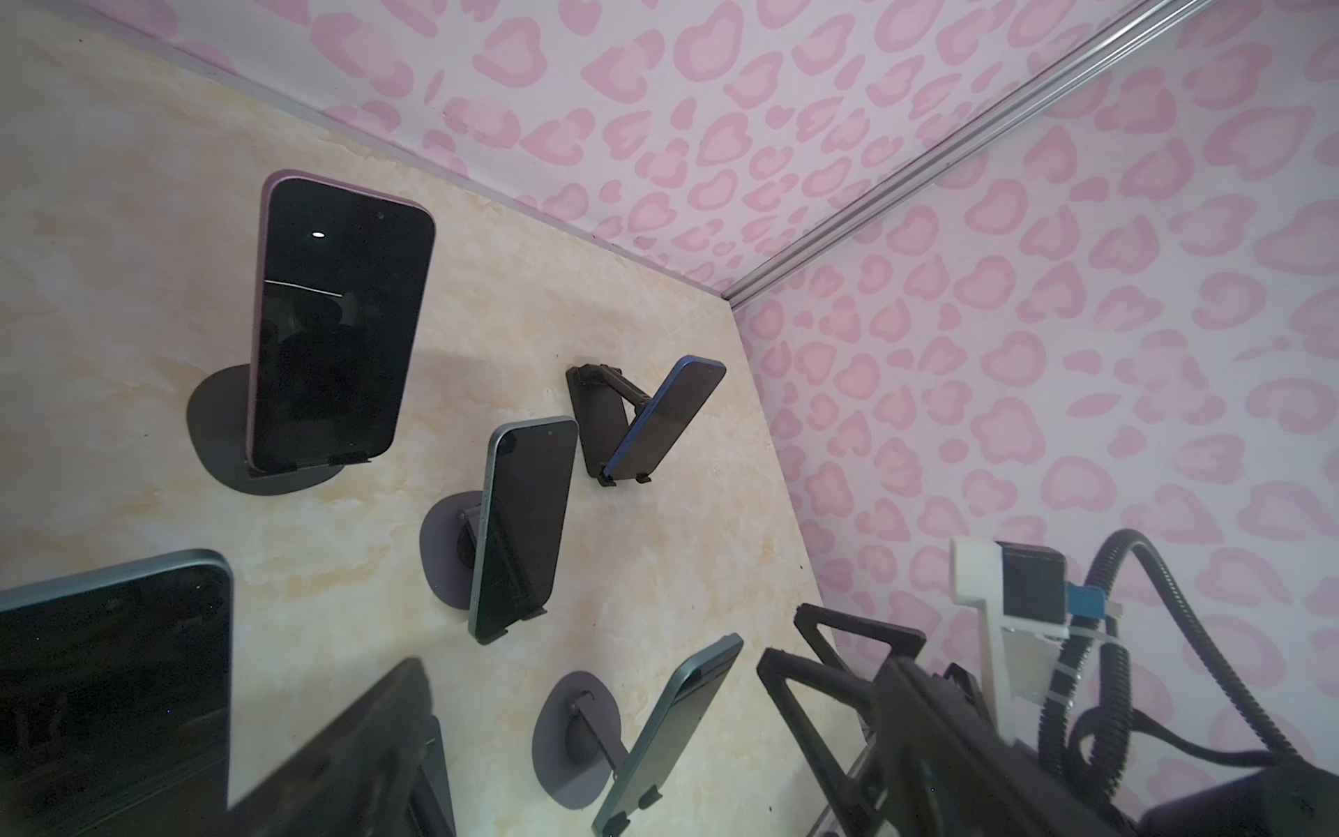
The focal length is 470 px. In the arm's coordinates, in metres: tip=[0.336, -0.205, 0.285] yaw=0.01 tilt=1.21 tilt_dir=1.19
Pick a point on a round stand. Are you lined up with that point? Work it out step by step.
Round stand: pixel (216, 408)
Where the gripper would land if lowered straight down: (284, 728)
Gap right in the picture ≈ -0.090 m
Gap up in the picture ≈ 0.151 m
Picture right, in the arm's axes = (cos(yaw), sin(yaw)) = (cos(0.01), sin(0.01)) = (1.000, 0.010)
Picture up, in the arm's axes = (-sin(yaw), cos(yaw)) = (-0.010, 1.000)
Move = gap right × picture right + gap up × picture up = -0.090 × (1.000, 0.010) + 0.151 × (-0.010, 1.000) = (-0.092, 0.150) m
Goal = tip + move = (0.336, -0.205) + (-0.092, 0.150) = (0.244, -0.055) m
Length of the move = √((-0.092)² + 0.150²) = 0.176 m
Lined up (within 0.02 m)? 0.176 ≥ 0.02, so no
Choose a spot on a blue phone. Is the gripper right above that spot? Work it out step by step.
Blue phone: pixel (694, 376)
Where the gripper would land if lowered straight down: (284, 728)
Gap right in the picture ≈ 0.193 m
Gap up in the picture ≈ 0.250 m
Picture right, in the arm's axes = (cos(yaw), sin(yaw)) = (cos(0.01), sin(0.01)) = (1.000, 0.010)
Picture up, in the arm's axes = (-sin(yaw), cos(yaw)) = (-0.010, 1.000)
Move = gap right × picture right + gap up × picture up = 0.193 × (1.000, 0.010) + 0.250 × (-0.010, 1.000) = (0.191, 0.252) m
Goal = tip + move = (0.336, -0.205) + (0.191, 0.252) = (0.527, 0.047) m
Length of the move = √(0.191² + 0.252²) = 0.316 m
Lined up (within 0.02 m)? 0.316 ≥ 0.02, so no
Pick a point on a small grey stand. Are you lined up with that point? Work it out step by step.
Small grey stand: pixel (448, 527)
Where the gripper would land if lowered straight down: (284, 728)
Gap right in the picture ≈ 0.061 m
Gap up in the picture ≈ 0.121 m
Picture right, in the arm's axes = (cos(yaw), sin(yaw)) = (cos(0.01), sin(0.01)) = (1.000, 0.010)
Picture up, in the arm's axes = (-sin(yaw), cos(yaw)) = (-0.010, 1.000)
Move = gap right × picture right + gap up × picture up = 0.061 × (1.000, 0.010) + 0.121 × (-0.010, 1.000) = (0.060, 0.122) m
Goal = tip + move = (0.336, -0.205) + (0.060, 0.122) = (0.396, -0.083) m
Length of the move = √(0.060² + 0.122²) = 0.136 m
Lined up (within 0.02 m)? 0.136 ≥ 0.02, so no
